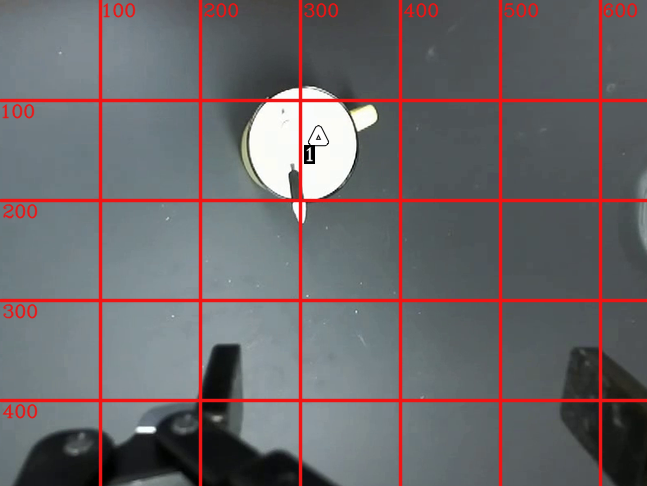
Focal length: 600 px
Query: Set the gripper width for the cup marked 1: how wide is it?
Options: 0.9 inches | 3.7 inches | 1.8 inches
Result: 3.7 inches
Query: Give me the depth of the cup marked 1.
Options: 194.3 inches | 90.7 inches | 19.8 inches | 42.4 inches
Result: 19.8 inches
